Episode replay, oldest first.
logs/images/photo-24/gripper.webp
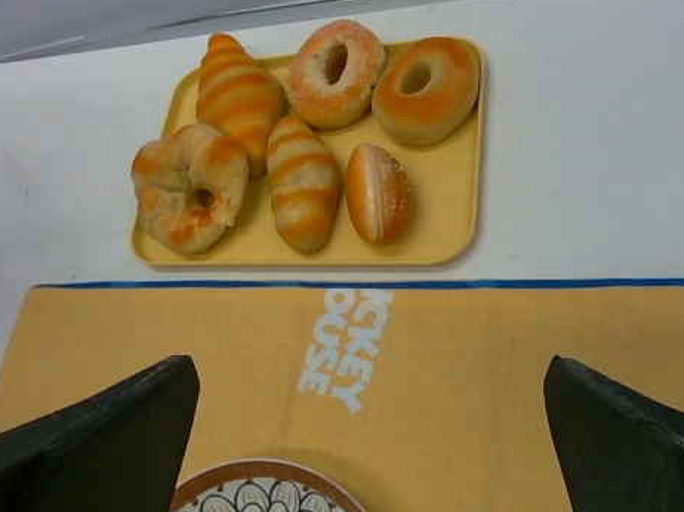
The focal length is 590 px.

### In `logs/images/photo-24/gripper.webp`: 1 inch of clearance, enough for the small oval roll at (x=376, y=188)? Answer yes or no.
No.

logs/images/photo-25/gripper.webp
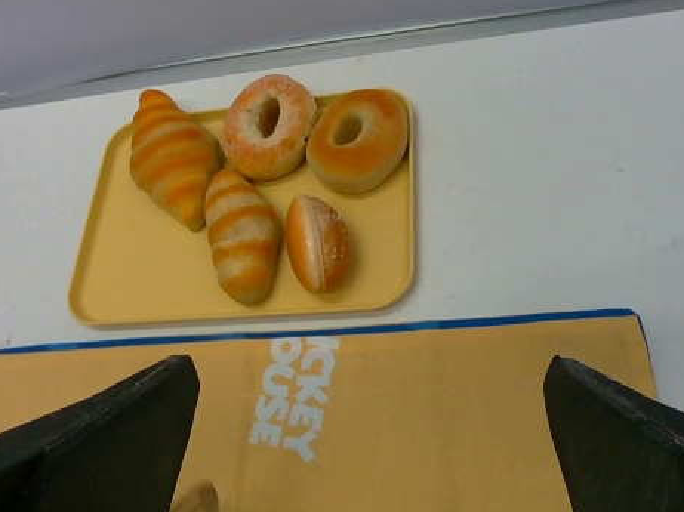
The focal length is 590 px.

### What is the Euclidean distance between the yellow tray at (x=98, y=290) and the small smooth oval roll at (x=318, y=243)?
8.8 inches.

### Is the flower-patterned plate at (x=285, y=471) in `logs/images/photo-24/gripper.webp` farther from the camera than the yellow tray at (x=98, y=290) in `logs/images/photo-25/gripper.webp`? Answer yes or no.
No.

